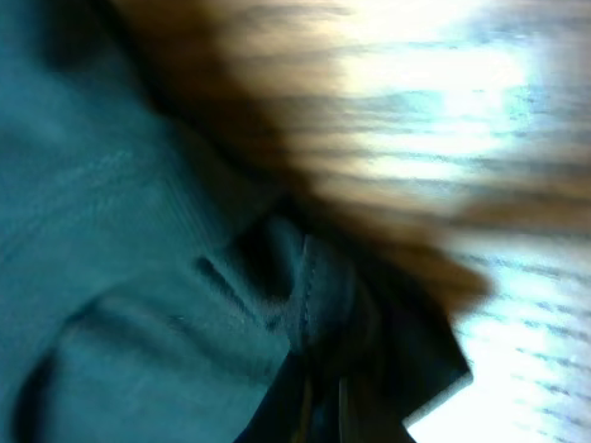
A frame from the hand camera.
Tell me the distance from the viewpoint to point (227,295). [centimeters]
11.3 cm
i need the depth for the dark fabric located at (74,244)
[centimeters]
13.0 cm
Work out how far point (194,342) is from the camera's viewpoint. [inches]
4.9 in
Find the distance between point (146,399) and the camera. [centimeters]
13.9 cm
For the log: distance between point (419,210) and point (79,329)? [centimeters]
11.7 cm
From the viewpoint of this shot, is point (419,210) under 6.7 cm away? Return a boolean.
false
